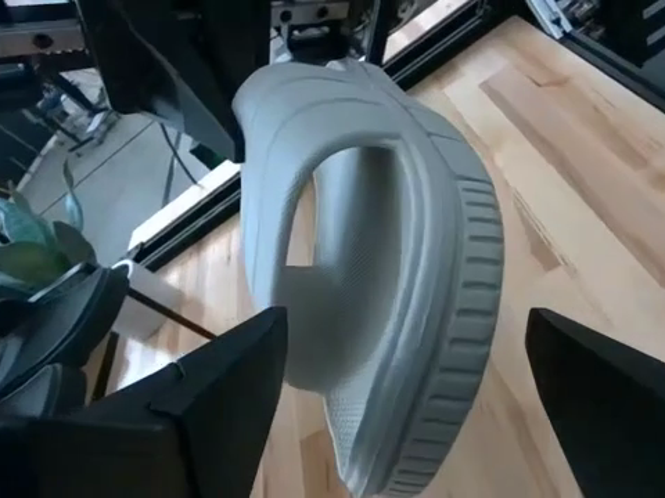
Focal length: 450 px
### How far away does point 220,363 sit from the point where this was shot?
That's 0.075 meters.

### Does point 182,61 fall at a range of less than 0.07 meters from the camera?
no

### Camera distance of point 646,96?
About 0.374 meters from the camera.

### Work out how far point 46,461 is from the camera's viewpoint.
It's about 0.037 meters away.

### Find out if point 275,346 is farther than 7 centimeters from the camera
yes

